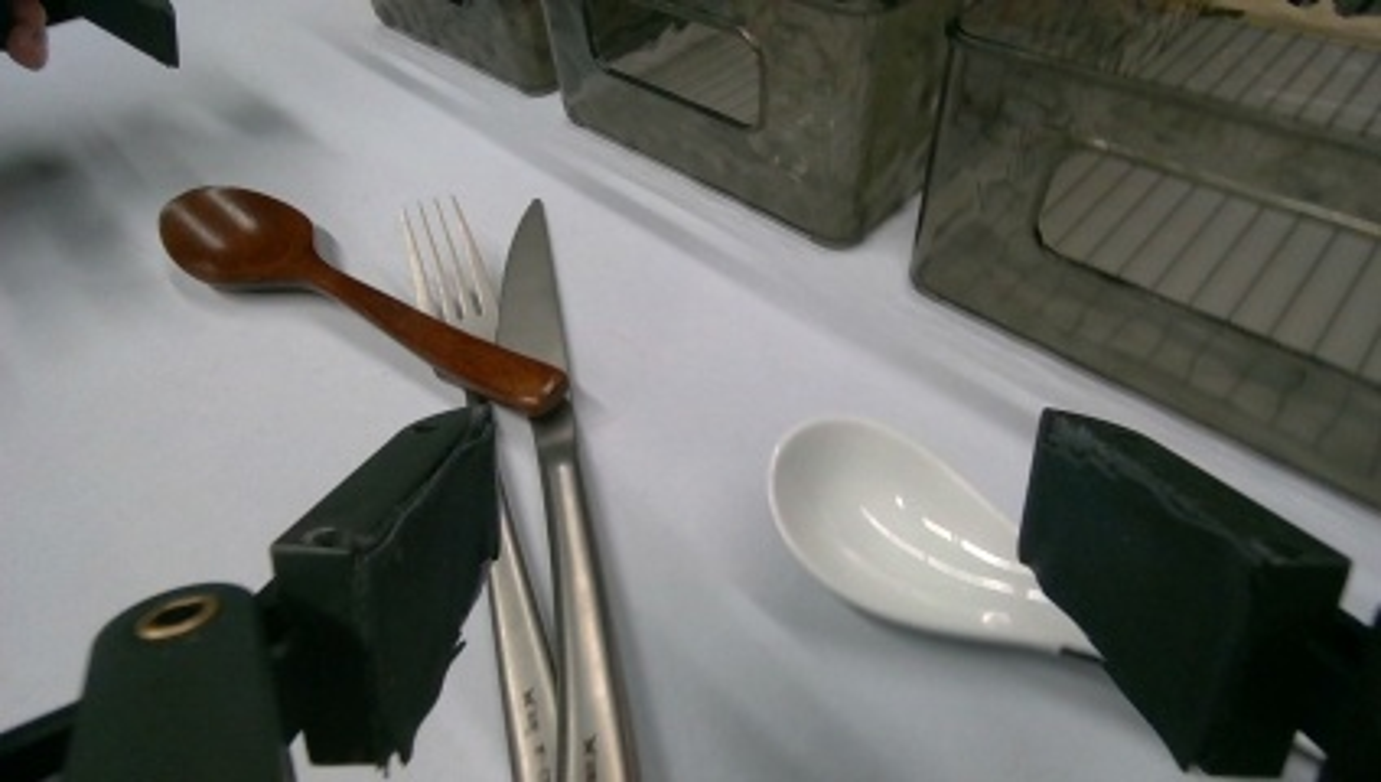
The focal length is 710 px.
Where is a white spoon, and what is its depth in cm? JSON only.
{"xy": [890, 529], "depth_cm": 15.1}
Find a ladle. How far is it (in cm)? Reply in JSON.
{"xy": [236, 236], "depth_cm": 23.4}
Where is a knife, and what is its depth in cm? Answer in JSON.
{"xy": [607, 731], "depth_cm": 13.5}
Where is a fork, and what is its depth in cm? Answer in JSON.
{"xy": [454, 285], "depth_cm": 23.4}
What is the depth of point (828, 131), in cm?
20.4
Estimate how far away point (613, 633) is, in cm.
15.1
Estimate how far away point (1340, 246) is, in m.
0.211
